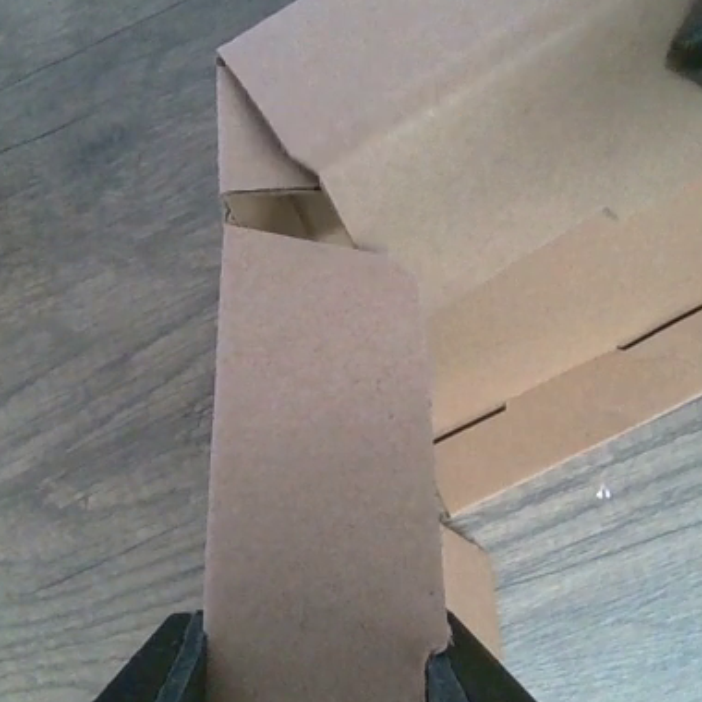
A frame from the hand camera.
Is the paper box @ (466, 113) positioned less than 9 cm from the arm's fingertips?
yes
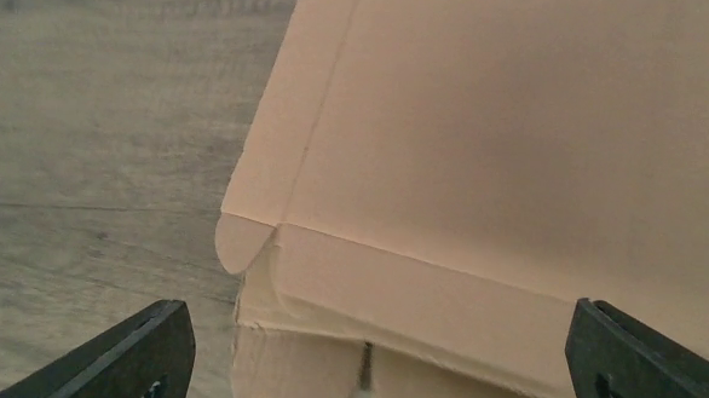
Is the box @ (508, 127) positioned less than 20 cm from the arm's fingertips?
yes
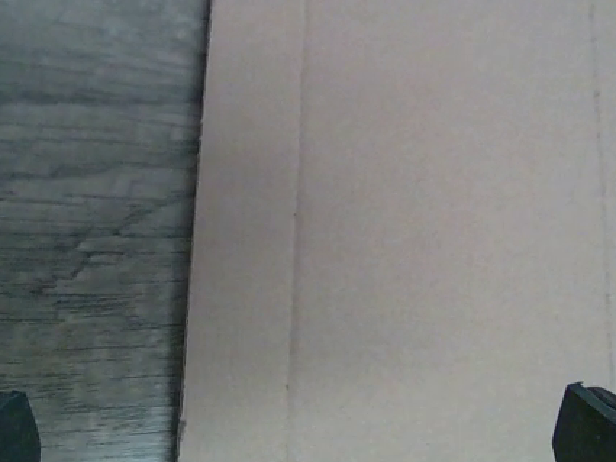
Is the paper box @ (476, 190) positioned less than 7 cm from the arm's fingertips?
no
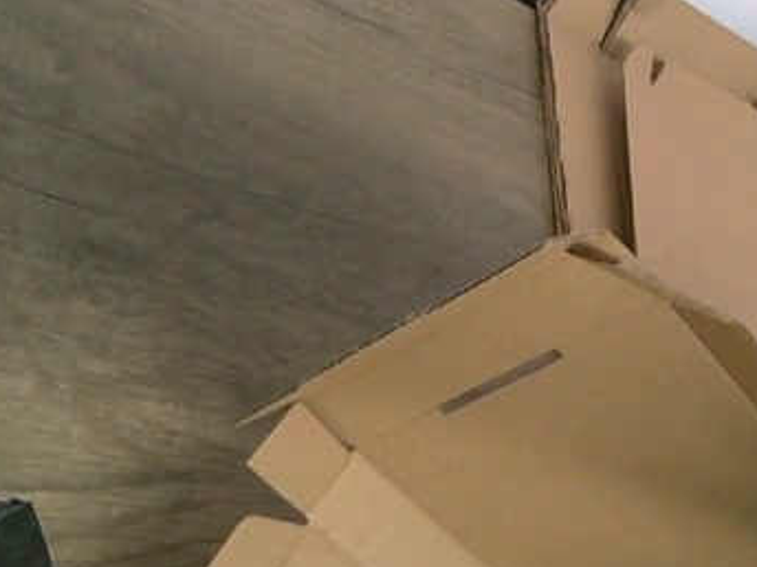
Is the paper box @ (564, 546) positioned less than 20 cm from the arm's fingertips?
no
